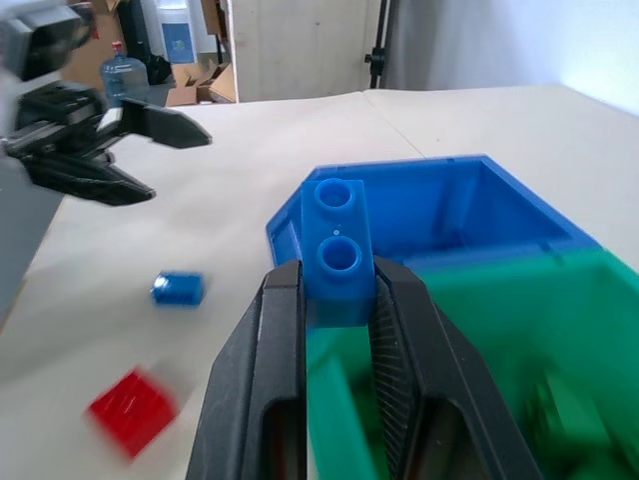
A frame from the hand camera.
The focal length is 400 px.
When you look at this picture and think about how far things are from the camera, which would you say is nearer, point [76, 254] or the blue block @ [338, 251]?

blue block @ [338, 251]

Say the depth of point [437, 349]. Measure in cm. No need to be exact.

6

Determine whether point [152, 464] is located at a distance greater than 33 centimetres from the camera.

no

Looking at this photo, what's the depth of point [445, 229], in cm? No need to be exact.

33

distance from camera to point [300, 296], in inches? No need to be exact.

3

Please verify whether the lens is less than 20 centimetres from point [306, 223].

yes

